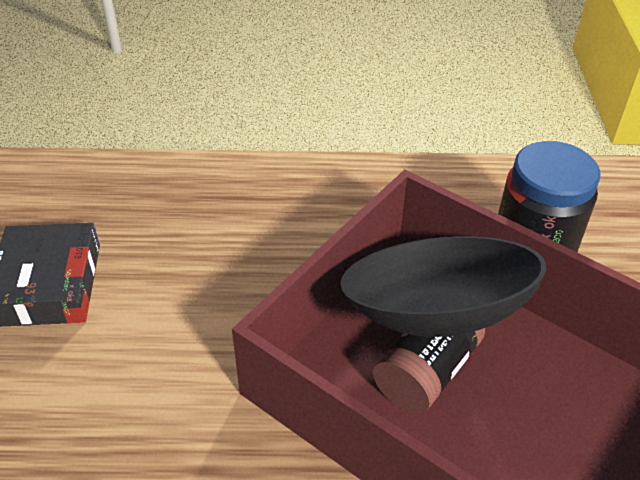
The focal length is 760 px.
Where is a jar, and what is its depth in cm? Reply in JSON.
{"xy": [552, 191], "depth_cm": 53.4}
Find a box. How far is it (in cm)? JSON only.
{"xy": [47, 273], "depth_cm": 57.7}
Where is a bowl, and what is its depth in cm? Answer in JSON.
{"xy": [444, 284], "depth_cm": 54.8}
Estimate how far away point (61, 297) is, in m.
0.561
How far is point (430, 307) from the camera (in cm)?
51.9
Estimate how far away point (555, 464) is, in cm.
49.7
